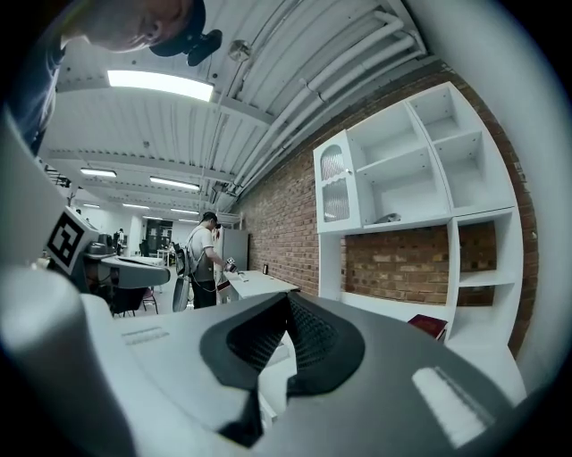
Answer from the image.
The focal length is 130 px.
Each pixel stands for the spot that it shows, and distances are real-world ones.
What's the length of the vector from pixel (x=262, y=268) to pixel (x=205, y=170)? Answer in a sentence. A straight line from pixel (x=262, y=268) to pixel (x=205, y=170) would be 251.6 cm long.
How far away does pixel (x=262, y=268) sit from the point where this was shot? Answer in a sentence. In camera coordinates, pixel (x=262, y=268) has a depth of 216.7 cm.
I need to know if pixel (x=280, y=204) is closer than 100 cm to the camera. no
